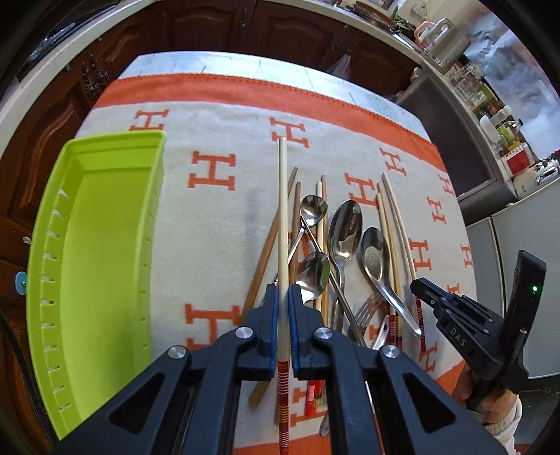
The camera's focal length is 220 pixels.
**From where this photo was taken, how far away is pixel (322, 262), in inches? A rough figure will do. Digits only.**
7

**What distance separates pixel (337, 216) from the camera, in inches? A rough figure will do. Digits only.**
8

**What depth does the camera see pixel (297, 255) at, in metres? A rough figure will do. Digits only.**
0.20

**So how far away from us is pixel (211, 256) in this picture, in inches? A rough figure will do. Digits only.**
7

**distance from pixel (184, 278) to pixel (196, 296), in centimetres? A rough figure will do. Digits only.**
2

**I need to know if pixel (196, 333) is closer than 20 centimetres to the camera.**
yes

